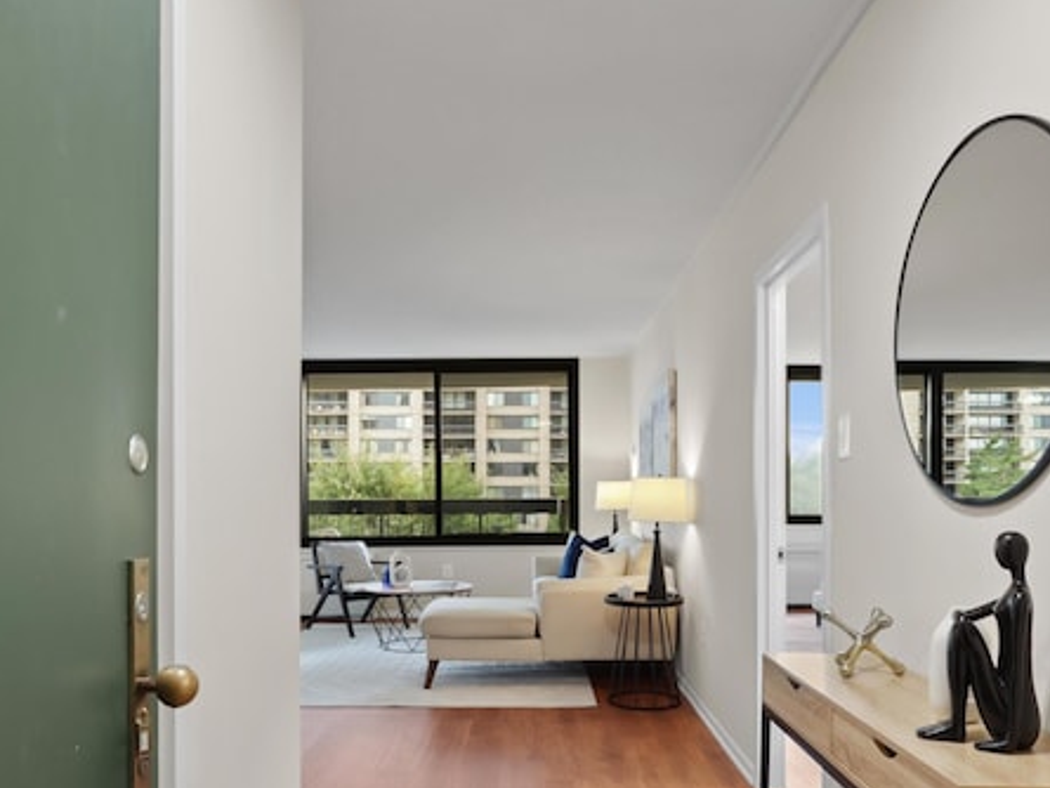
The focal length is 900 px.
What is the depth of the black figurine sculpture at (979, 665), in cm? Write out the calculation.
Edges: (1023, 534), (961, 742)
True span: about 36.1 cm
Span in pixels = sqrt((1023 - 961)^2 + (742 - 534)^2) = 217 px
Depth = focal length * true span / span in pixels = 900 * 36.1 / 217 = 149.7 cm
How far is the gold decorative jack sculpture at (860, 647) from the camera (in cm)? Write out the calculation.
Edges: (816, 612), (903, 674)
True span: about 25.7 cm
Span in pixels = sqrt((903 - 816)^2 + (674 - 612)^2) = 107 px
Depth = focal length * true span / span in pixels = 900 * 25.7 / 107 = 216.2 cm
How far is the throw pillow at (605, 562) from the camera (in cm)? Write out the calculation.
Edges: (578, 564), (627, 566)
True span: about 32.8 cm
Span in pixels = sqrt((627 - 578)^2 + (566 - 564)^2) = 49 px
Depth = focal length * true span / span in pixels = 900 * 32.8 / 49 = 602.4 cm
